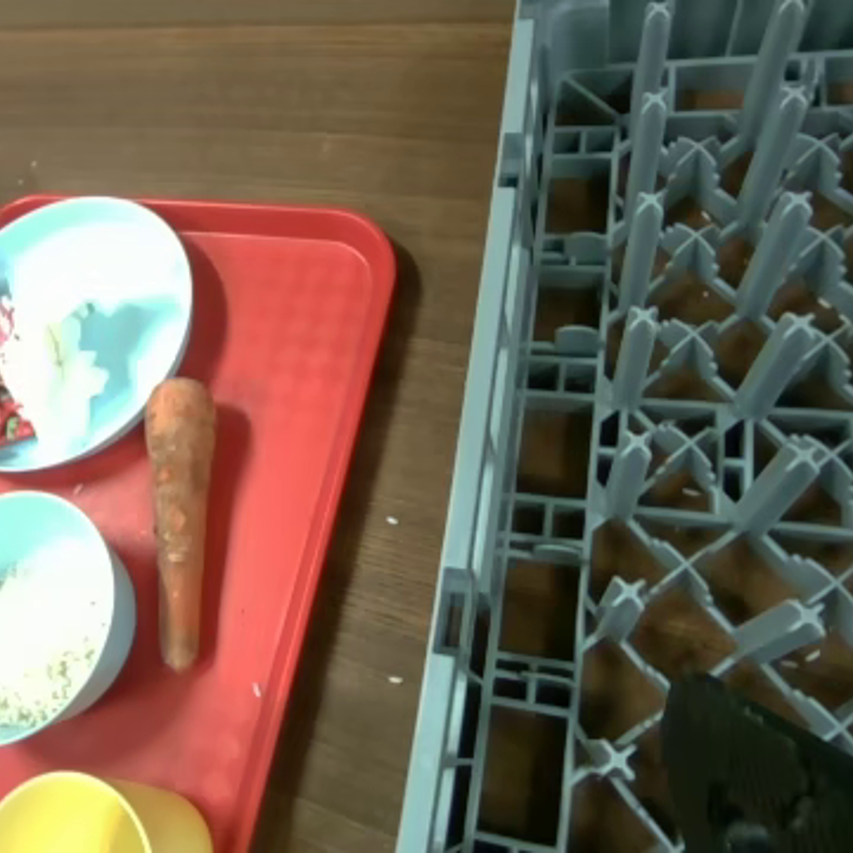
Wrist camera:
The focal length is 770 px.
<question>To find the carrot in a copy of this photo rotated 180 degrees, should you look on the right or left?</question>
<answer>Right.</answer>
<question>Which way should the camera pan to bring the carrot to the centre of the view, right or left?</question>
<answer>Left.</answer>
